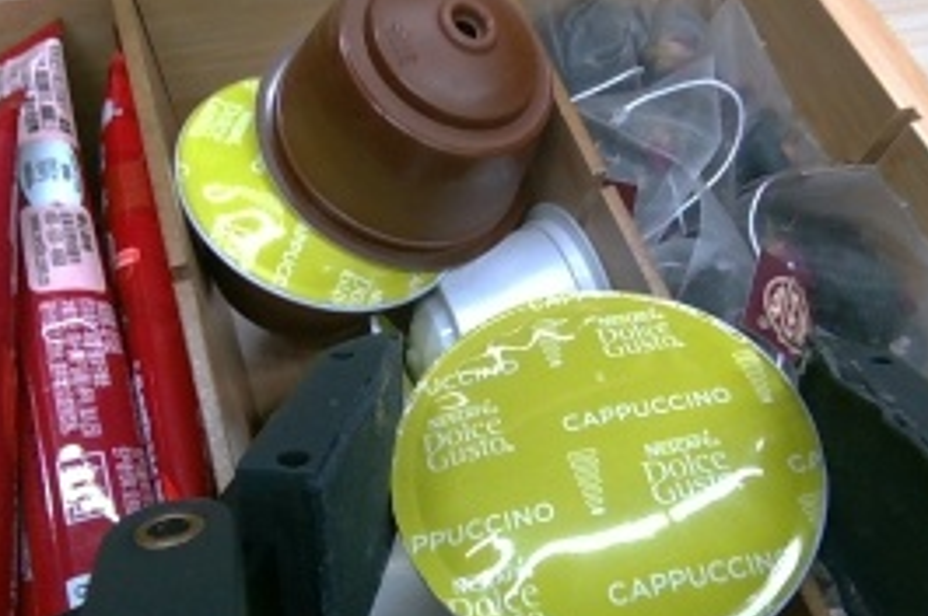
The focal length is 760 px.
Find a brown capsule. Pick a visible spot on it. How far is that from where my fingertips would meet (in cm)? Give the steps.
Where the fingertips would meet: at (600, 404), depth ≈ 11.4 cm
Brown capsule: at (407, 106), depth ≈ 11.7 cm
Forward = object depth − fingertip depth = 11.7 − 11.4 = 0.3 cm
Right of the fingertips ≈ -2.9 cm
Down from the fingertips ≈ -4.6 cm
Total distance = √(forward² + right² + down²) = √(0.3² + (-2.9)² + (-4.6)²) = 5.4 cm
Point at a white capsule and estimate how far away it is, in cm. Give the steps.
Location: (523, 264)
Opposite edges: (412, 321), (590, 239)
Apparent size = √((590 − 412)² + (321 − 239)²) = 196 px
Real size ≈ 3.7 cm
Distance = focal length × real size / apparent size = 760 × 3.7 / 196 = 14.3 cm
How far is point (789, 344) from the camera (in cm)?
14.0
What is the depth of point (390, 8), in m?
0.12
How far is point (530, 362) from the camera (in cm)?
9.1
